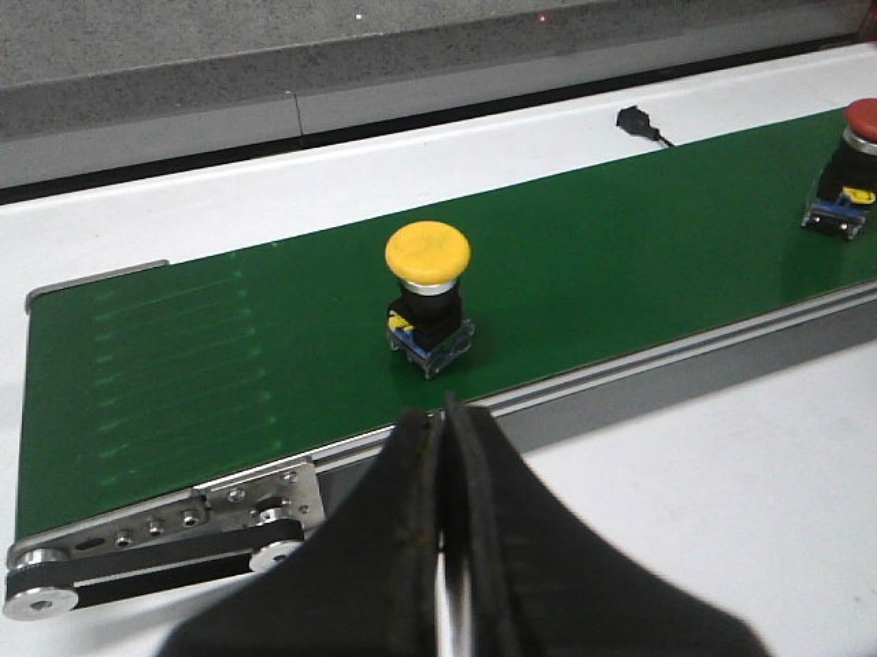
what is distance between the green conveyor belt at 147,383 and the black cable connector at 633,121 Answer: 17.7 inches
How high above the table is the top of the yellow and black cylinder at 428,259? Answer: 5.9 inches
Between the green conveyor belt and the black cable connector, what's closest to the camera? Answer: the green conveyor belt
